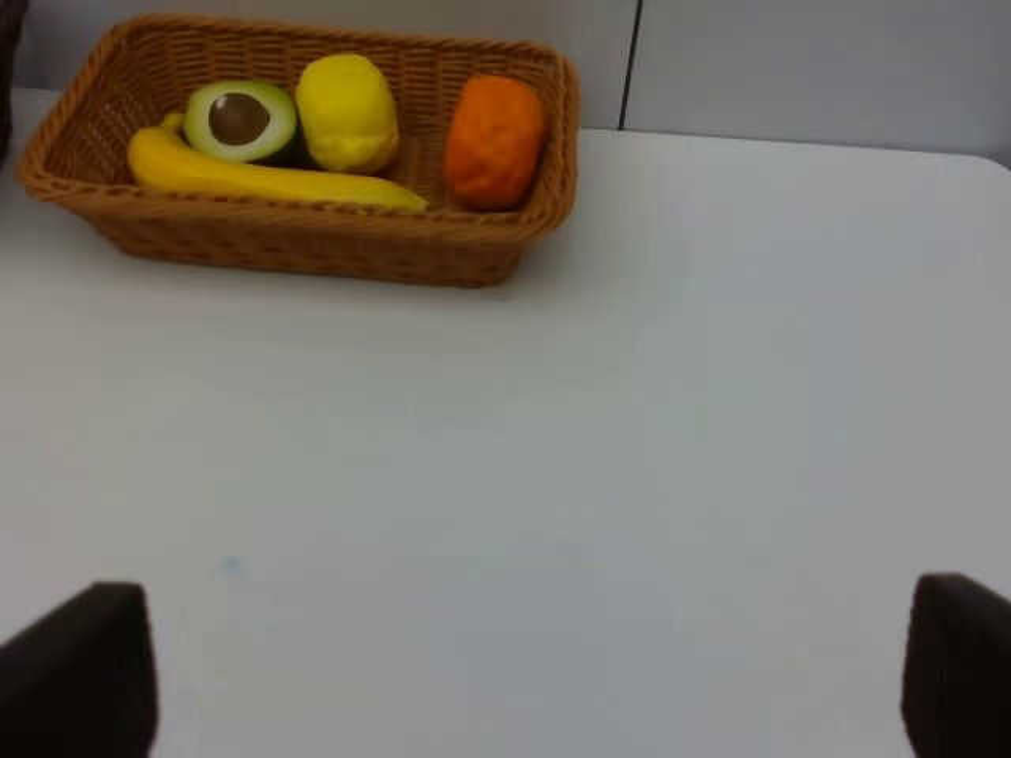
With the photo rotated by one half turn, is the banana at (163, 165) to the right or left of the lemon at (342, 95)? right
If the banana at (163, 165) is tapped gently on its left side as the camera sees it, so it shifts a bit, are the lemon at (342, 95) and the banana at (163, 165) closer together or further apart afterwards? closer together
